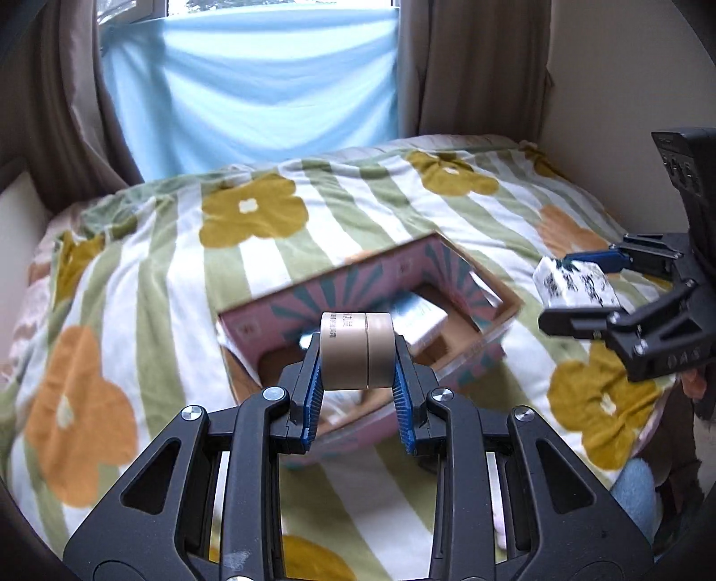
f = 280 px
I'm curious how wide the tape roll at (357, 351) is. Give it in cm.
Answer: 3.0 cm
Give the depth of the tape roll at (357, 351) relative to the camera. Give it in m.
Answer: 0.105 m
